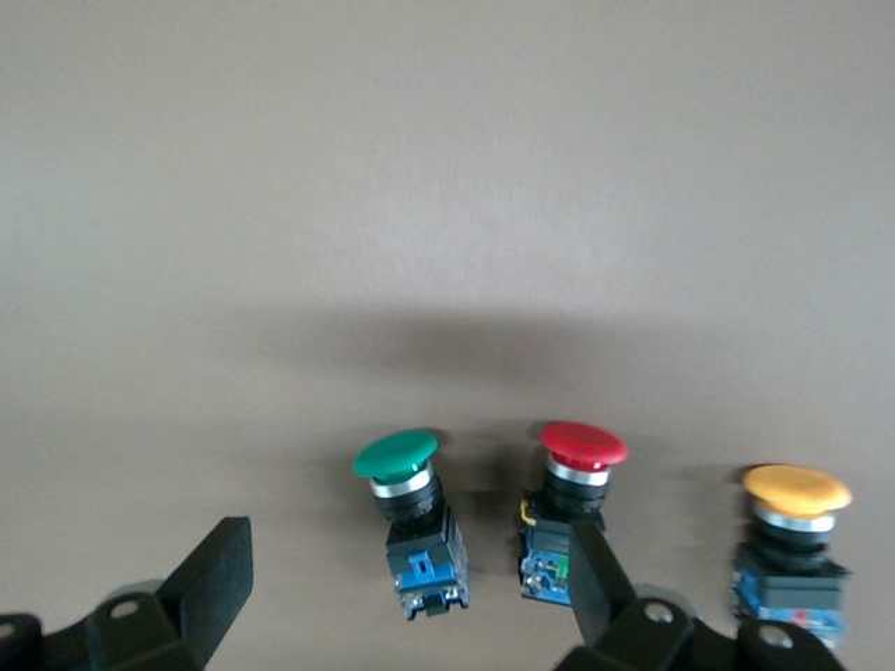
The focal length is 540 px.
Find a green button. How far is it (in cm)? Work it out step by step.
Pixel: (389, 460)
Edges: (359, 476), (436, 438)
Apparent size = √((436 − 359)² + (476 − 438)²) = 86 px
Real size ≈ 3.7 cm
Depth = focal length × real size / apparent size = 540 × 3.7 / 86 = 23.2 cm
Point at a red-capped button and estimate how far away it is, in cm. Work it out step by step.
Pixel: (589, 448)
Edges: (541, 440), (627, 455)
Apparent size = √((627 − 541)² + (455 − 440)²) = 87 px
Real size ≈ 3.8 cm
Depth = focal length × real size / apparent size = 540 × 3.8 / 87 = 23.6 cm
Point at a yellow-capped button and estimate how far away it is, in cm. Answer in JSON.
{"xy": [797, 492], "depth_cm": 23.4}
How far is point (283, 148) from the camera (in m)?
0.256
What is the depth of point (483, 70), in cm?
24.7
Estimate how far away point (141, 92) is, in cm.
25.8
